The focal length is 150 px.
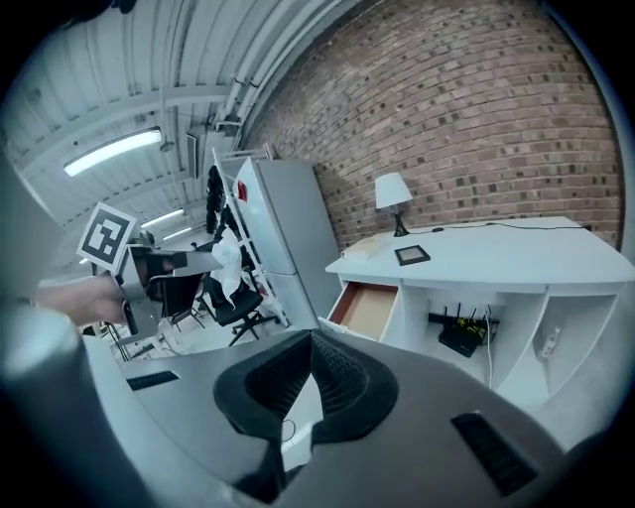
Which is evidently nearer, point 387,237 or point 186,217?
point 387,237

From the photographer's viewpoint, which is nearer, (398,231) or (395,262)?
(395,262)

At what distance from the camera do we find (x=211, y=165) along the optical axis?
2.133m

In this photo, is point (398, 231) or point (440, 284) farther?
point (398, 231)

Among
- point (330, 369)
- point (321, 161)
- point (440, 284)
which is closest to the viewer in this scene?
point (330, 369)

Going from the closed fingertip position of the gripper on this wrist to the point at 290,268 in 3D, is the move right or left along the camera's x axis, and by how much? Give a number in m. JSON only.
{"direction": "left", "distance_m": 0.179}

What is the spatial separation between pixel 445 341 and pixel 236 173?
7.937 feet

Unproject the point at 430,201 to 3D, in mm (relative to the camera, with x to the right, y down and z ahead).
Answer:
(693, -320, 765)

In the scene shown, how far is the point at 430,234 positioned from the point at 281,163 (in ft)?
3.566

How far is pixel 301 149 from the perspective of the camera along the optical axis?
1.267m

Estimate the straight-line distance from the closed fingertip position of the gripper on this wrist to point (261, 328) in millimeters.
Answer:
1880

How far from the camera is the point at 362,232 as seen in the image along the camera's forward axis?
120.8cm

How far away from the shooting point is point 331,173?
1.168 meters

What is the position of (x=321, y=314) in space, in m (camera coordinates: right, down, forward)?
(0.043, 0.503, 1.210)

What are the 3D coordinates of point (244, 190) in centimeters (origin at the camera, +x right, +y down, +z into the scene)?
(-54.3, -47.6, 101.8)

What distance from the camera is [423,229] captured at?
799mm

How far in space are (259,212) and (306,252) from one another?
1.469 feet

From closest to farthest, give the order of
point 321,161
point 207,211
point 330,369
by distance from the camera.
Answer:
point 330,369
point 321,161
point 207,211

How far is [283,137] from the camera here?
4.413 ft

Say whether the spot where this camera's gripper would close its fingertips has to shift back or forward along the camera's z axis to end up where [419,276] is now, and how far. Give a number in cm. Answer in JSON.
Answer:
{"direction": "forward", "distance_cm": 30.8}

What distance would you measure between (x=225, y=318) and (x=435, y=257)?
5.182 ft

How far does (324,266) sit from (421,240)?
0.762m

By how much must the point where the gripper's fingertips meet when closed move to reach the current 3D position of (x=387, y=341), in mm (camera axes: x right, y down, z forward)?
(284, 291, 403)

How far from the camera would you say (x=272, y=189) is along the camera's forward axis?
954 mm

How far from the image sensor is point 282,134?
4.371 ft

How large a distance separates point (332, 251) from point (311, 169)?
0.748m

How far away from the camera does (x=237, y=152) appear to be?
125.5cm
